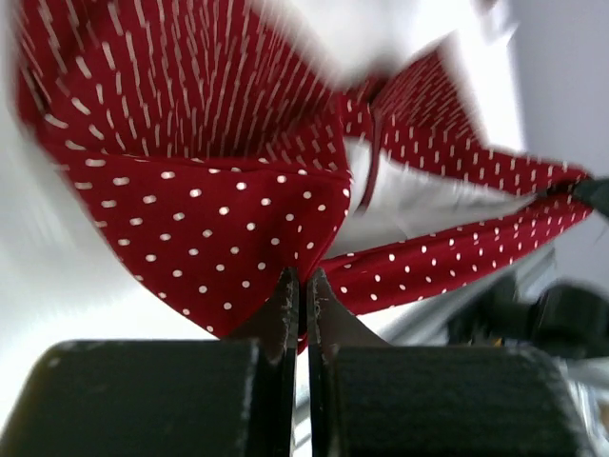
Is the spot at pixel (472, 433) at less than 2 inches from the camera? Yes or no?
Yes.
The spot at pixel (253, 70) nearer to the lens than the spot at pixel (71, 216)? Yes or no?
No.
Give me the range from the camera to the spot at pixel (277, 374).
I'd say 1.7 inches.
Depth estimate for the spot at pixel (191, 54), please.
8.3 inches.
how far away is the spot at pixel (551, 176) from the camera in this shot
Roughly 11.1 inches from the viewpoint.
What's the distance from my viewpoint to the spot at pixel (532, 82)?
Roughly 25.2 inches.
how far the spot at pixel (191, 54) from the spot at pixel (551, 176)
Straight line: 10.7 inches.
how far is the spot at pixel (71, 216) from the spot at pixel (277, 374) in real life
Around 7.8 inches.
